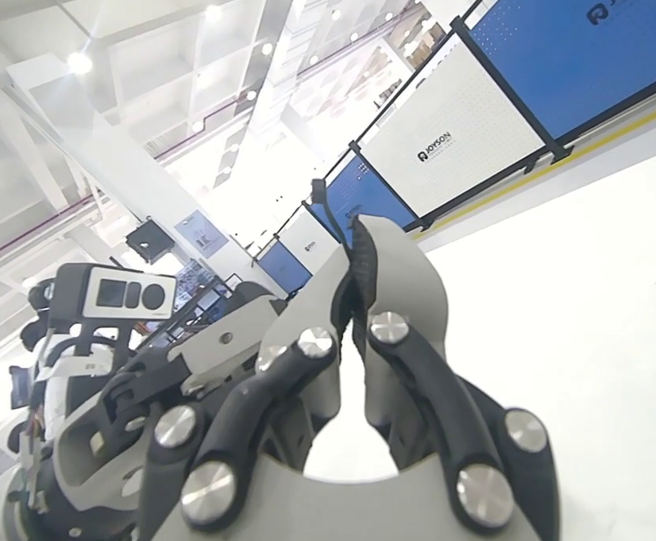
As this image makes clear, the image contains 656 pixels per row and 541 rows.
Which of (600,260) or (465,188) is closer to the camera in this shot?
(600,260)

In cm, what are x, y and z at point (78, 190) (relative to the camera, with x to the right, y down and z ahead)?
(-434.5, -143.6, 662.2)

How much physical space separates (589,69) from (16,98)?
6.095m

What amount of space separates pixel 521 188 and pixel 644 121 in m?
0.708

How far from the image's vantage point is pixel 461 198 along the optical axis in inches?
110.42

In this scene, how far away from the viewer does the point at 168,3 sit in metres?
5.171

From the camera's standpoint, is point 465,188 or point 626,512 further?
point 465,188

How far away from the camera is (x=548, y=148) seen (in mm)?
2138

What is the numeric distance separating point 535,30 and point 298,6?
6.226 m

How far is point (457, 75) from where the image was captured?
2160 millimetres

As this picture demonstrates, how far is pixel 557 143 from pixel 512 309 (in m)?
2.287

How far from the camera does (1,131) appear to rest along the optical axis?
206.18 inches

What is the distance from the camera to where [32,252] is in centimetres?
654.3

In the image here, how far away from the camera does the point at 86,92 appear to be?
16.804ft

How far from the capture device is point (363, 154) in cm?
305.9

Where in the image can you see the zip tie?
(322, 202)

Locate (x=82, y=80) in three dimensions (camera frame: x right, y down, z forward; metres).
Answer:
(-3.483, -2.751, 5.304)

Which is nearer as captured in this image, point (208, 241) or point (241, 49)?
point (208, 241)
